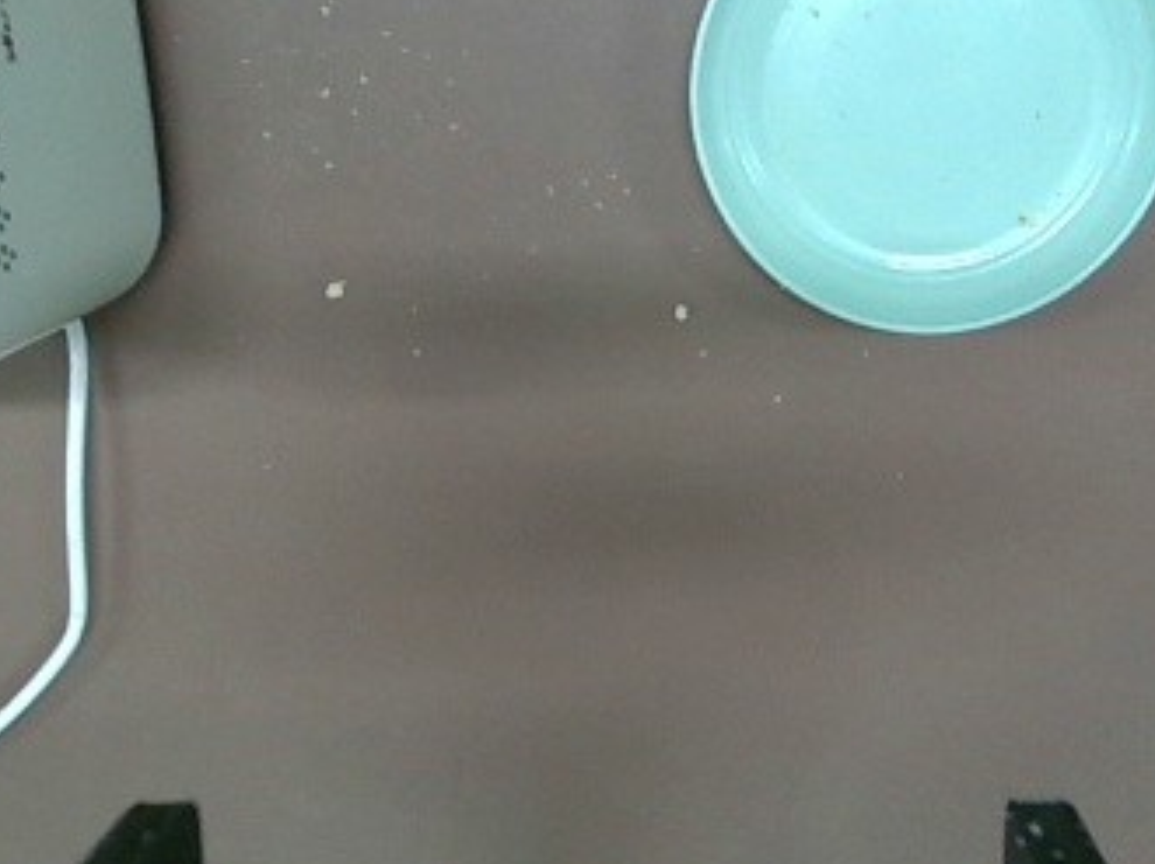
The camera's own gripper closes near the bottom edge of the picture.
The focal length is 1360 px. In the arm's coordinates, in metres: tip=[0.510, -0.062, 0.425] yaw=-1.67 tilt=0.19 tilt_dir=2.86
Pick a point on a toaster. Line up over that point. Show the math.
Toaster: pixel (5, 22)
Spot straight below the gripper: (704, 182)
Gap right in the image ~ -0.227 m
Gap up in the image ~ 0.080 m
Image right, in the arm's axes = (cos(yaw), sin(yaw)) = (cos(-1.67), sin(-1.67)) = (-0.099, -0.995)
Image up, in the arm's axes = (-sin(yaw), cos(yaw)) = (0.995, -0.099)
Move = gap right * image right + gap up * image up = -0.227 * (-0.099, -0.995) + 0.080 * (0.995, -0.099) = (0.102, 0.218) m
Target = tip + move = (0.510, -0.062) + (0.102, 0.218) = (0.612, 0.156) m
Length of the move = sqrt(0.102**2 + 0.218**2) = 0.241 m
Lined up before the move (within 0.02 m)? 0.241 >= 0.02, so no
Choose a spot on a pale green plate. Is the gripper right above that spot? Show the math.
Pale green plate: pixel (936, 85)
Spot straight below the gripper: (704, 182)
Gap right in the image ~ 0.097 m
Gap up in the image ~ 0.040 m
Image right, in the arm's axes = (cos(yaw), sin(yaw)) = (cos(-1.67), sin(-1.67)) = (-0.099, -0.995)
Image up, in the arm's axes = (-sin(yaw), cos(yaw)) = (0.995, -0.099)
Move = gap right * image right + gap up * image up = 0.097 * (-0.099, -0.995) + 0.040 * (0.995, -0.099) = (0.030, -0.100) m
Target = tip + move = (0.510, -0.062) + (0.030, -0.100) = (0.540, -0.162) m
Length of the move = sqrt(0.030**2 + (-0.100)**2) = 0.104 m
Lined up (within 0.02 m)? 0.104 >= 0.02, so no
